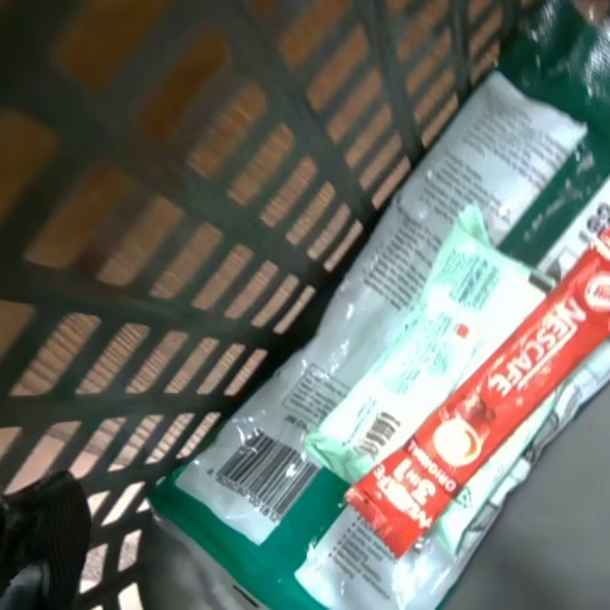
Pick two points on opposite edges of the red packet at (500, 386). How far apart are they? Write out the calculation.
Real span ≈ 2.6 cm
Endpoints: (480, 366), (528, 414)
Apparent span = √((528 - 480)² + (414 - 366)²) = 68 px
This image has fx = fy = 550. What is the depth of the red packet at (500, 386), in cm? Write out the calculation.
Depth = focal length × real span / apparent span = 550 × 2.6 / 68 = 21.0 cm
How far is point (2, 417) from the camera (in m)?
0.135
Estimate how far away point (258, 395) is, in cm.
24.2
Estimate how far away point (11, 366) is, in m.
0.126
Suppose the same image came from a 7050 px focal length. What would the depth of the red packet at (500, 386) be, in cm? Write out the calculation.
Depth = focal length × real span / apparent span = 7050 × 2.6 / 68 = 269.6 cm
